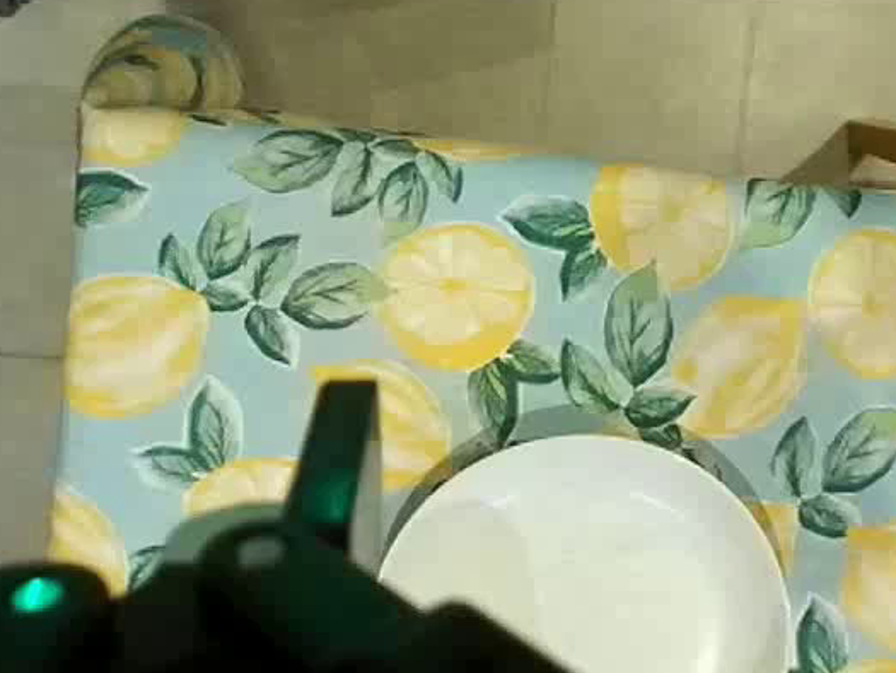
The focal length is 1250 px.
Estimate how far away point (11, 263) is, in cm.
137.2
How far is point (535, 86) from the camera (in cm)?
139.3
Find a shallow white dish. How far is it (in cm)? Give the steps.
Location: (582, 533)
Edges: (448, 481), (787, 648)
Span in pixels = sqrt((787 - 448)**2 + (648 - 481)**2) = 378 px
Real span ~ 19.4 cm
Depth = focal length * real span / span in pixels = 1250 * 19.4 / 378 = 64.2 cm
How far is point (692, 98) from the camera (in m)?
1.41
